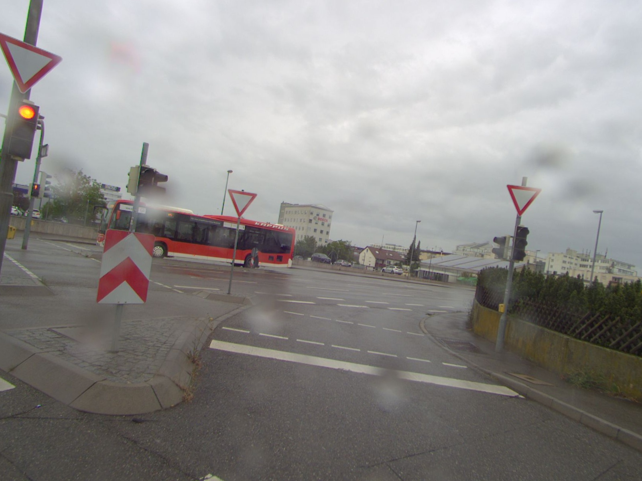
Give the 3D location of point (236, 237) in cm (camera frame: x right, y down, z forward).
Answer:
(-594, -19, 2834)

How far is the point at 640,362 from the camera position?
248 inches

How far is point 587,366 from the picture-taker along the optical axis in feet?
23.6

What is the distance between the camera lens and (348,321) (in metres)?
11.4

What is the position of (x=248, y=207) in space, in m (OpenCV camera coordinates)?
(-2.06, -0.89, 11.45)

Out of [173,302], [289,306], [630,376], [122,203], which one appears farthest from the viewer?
[122,203]

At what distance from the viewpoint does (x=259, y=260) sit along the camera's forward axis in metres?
27.1

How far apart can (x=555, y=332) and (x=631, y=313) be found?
5.87 ft

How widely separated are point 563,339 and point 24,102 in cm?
1034

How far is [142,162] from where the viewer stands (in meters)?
8.44

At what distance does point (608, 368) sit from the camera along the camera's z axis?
22.1ft

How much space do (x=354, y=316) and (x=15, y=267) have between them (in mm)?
9831

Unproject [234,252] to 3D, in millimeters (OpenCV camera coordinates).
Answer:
(-5597, 768, 25972)

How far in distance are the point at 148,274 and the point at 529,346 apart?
8.48 meters

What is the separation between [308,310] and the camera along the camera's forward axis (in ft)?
39.9

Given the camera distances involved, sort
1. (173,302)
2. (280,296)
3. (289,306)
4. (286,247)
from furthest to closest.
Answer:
(286,247) > (280,296) > (289,306) > (173,302)

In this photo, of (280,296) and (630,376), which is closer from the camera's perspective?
(630,376)

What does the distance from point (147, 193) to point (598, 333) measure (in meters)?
9.21

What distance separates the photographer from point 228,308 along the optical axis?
9751 mm

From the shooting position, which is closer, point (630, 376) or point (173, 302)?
point (630, 376)

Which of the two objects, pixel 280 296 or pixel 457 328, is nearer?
pixel 457 328

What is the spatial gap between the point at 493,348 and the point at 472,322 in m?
4.81

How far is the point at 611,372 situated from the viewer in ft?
22.0
